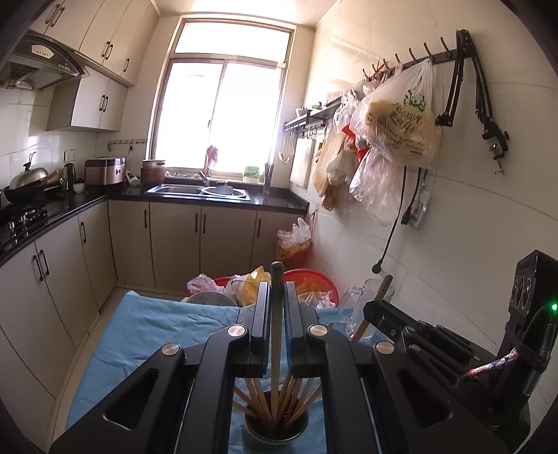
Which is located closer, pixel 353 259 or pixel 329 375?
pixel 329 375

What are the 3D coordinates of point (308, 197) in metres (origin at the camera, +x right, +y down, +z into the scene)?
(0.215, -0.245, 1.492)

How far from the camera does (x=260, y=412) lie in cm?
19.7

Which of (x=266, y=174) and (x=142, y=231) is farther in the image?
(x=266, y=174)

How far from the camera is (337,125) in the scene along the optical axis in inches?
31.31

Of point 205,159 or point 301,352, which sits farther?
point 205,159

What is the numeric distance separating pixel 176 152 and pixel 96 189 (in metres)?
0.860

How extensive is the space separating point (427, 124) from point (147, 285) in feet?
6.218

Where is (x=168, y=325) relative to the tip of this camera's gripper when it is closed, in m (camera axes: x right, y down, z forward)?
(-0.252, 0.179, 0.285)

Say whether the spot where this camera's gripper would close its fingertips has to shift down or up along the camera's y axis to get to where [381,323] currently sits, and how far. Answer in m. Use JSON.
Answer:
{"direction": "down", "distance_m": 0.036}

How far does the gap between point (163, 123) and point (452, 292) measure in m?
2.280

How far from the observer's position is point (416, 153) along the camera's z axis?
0.452 metres

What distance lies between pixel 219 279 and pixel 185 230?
0.596 m

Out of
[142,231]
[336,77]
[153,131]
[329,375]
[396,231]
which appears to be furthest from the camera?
[153,131]

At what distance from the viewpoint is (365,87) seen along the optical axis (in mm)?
586

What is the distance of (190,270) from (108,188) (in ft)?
2.955

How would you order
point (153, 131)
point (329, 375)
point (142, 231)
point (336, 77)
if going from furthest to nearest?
point (153, 131) > point (142, 231) > point (336, 77) > point (329, 375)

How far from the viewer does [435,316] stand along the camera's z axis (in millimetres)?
447

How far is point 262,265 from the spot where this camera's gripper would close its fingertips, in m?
1.450

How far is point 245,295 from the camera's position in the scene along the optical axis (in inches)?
33.00

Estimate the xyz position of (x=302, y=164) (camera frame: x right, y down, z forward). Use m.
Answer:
(0.187, -0.510, 1.553)

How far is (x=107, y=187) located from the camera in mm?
1181

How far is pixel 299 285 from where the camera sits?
3.223 feet

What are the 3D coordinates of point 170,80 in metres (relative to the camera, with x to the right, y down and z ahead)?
(-1.022, -1.451, 1.470)

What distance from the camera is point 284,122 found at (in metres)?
1.740

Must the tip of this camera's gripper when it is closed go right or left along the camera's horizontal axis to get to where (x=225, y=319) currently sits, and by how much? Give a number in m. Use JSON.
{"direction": "left", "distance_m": 0.127}

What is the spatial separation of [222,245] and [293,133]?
3.504 feet
